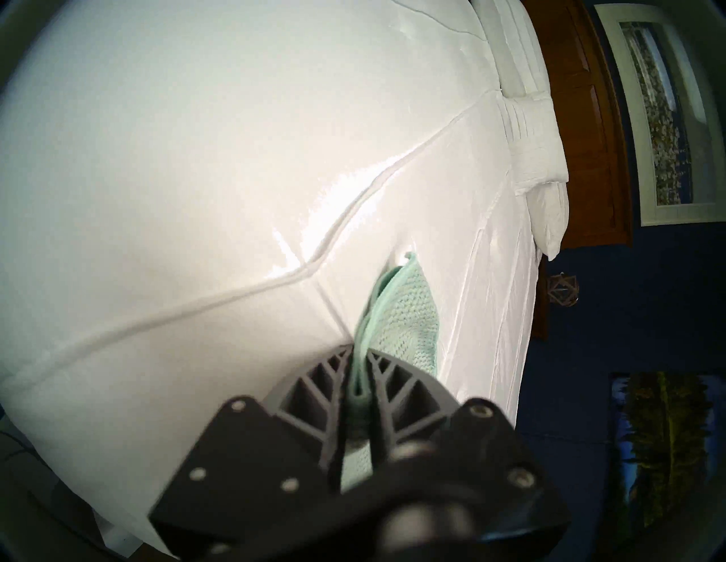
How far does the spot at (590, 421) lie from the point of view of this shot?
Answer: 1248 mm
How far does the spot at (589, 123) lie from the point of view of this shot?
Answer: 1361 mm
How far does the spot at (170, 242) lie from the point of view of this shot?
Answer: 95 mm
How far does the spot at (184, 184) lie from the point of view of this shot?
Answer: 100 mm
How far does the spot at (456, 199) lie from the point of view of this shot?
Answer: 404 mm
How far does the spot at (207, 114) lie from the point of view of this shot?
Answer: 107 mm
